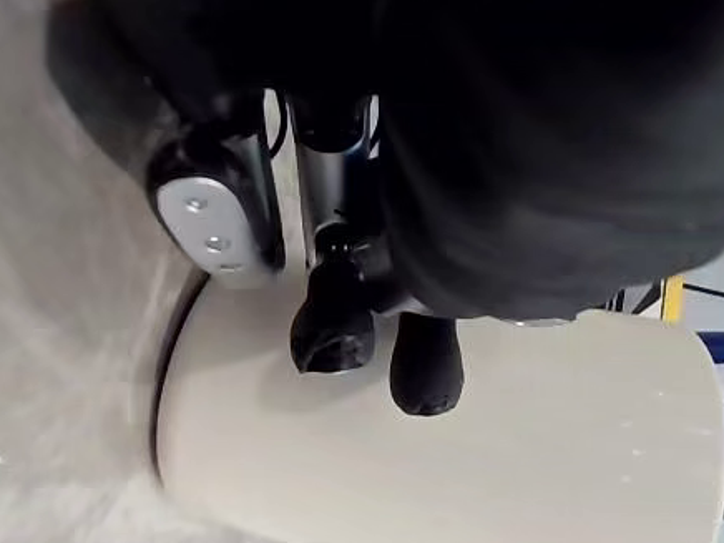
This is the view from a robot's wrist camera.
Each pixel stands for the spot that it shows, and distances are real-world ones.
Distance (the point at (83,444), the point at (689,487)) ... 0.124 metres
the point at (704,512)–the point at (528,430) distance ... 0.039 metres
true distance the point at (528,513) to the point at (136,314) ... 0.093 metres
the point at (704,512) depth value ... 0.094 metres
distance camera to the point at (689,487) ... 0.095 metres
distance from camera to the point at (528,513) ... 0.100 metres
